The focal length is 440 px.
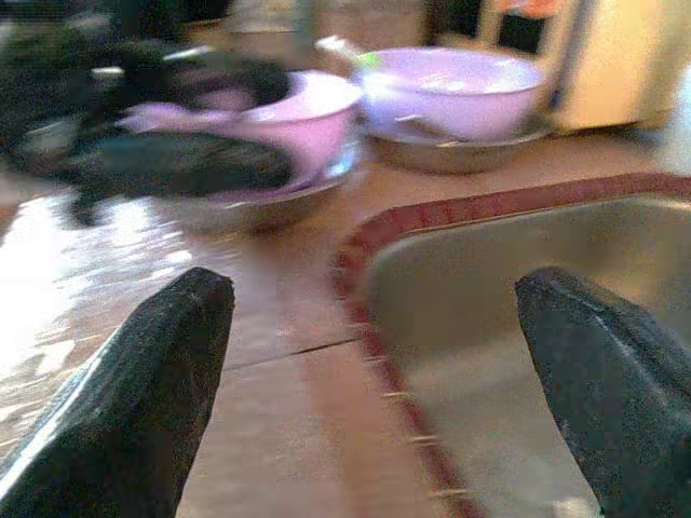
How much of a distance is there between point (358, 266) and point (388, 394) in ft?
0.296

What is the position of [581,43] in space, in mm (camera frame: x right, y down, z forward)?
(183, -162, 331)

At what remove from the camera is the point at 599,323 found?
72mm

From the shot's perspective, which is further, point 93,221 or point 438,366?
point 438,366

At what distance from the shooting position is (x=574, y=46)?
1.102 feet

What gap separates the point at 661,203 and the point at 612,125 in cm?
8.7

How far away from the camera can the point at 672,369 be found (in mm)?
61

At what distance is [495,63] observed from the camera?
36.8cm

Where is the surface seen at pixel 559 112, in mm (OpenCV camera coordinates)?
(182, -119, 363)

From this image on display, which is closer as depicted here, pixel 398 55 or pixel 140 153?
pixel 140 153

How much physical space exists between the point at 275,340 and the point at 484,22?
1.284 feet

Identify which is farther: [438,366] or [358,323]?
[438,366]

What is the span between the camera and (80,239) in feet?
0.800

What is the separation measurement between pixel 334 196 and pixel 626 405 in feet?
0.682

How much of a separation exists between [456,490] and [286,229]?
0.164 m

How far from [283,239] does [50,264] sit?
4.78 inches

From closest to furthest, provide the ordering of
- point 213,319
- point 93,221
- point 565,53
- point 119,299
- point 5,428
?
point 213,319 → point 5,428 → point 93,221 → point 119,299 → point 565,53

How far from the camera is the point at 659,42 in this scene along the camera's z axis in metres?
0.349

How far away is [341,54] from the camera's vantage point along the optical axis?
0.308m

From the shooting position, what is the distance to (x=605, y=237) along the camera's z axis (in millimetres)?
347

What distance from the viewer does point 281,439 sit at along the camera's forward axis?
0.477ft

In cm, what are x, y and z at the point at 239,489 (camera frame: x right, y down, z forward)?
(-3.2, 7.2, 13.1)

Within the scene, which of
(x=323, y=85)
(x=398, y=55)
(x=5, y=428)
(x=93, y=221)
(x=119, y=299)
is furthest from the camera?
(x=398, y=55)
